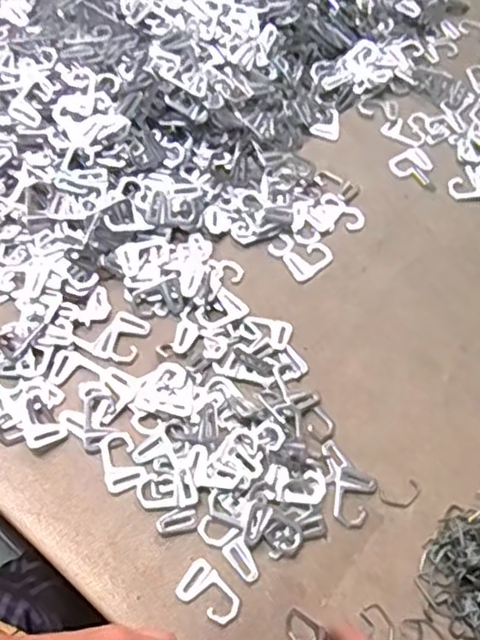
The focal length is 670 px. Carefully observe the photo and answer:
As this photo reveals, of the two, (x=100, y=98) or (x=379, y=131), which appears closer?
(x=100, y=98)

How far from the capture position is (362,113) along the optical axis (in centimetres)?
71.7

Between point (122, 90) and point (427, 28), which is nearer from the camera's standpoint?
point (122, 90)

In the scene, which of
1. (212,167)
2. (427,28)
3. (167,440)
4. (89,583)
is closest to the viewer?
(89,583)

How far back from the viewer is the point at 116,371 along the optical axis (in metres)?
0.518

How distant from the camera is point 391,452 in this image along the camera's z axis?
1.704 feet

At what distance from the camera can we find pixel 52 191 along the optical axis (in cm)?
57.9

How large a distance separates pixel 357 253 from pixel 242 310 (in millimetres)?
128

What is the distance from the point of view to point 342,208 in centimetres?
64.0

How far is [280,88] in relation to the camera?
681 millimetres

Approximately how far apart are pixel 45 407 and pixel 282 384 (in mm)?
185

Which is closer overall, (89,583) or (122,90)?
(89,583)

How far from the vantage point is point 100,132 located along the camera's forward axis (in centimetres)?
59.4

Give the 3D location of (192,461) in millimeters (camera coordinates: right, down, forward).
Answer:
(-35, 103, 485)

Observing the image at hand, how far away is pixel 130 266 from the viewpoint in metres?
0.565

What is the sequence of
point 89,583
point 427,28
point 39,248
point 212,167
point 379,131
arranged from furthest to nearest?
point 427,28 > point 379,131 > point 212,167 > point 39,248 > point 89,583

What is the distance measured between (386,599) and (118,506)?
0.196m

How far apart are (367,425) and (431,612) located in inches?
5.53

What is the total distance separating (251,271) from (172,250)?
0.072 metres

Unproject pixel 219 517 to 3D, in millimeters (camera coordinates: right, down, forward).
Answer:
(-15, 141, 470)

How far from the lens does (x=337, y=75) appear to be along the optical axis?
725 millimetres

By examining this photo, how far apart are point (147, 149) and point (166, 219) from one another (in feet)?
0.237

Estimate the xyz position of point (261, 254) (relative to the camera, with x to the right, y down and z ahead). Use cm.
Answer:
(1.8, -5.8, 60.3)
